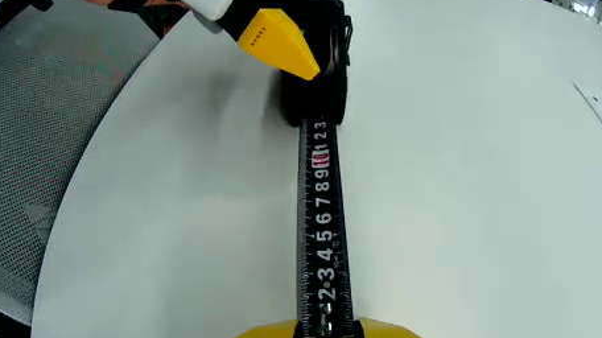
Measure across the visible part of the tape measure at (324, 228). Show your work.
Physical span ≈ 2.3 cm
Opposite edges: (298, 231), (344, 227)
Span in the image = √((344 - 298)² + (231 - 227)²) = 46 px
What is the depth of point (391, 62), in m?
0.240
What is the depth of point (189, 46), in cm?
31.1
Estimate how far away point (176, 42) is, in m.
0.329
